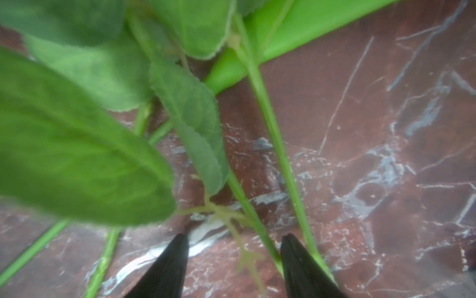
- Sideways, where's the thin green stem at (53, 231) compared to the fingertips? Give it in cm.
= left 9.8
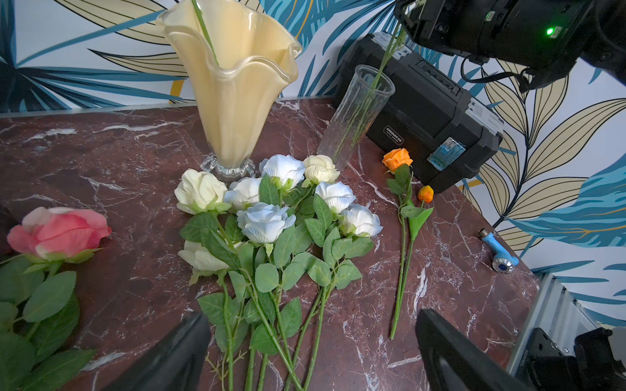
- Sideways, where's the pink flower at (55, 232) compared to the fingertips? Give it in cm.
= left 28.1
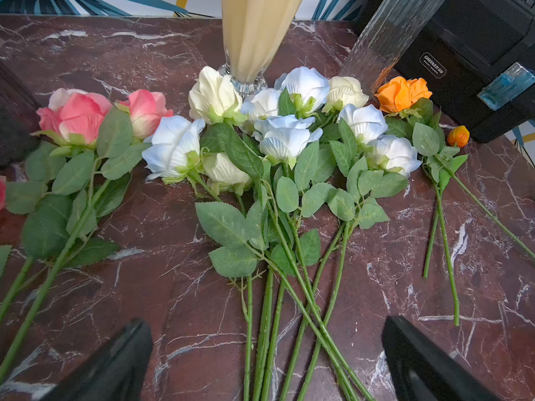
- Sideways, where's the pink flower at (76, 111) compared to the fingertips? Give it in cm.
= left 20.1
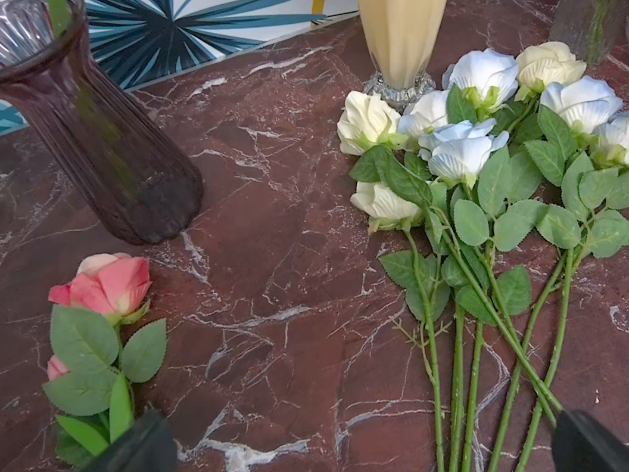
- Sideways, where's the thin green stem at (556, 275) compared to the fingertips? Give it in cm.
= right 18.1
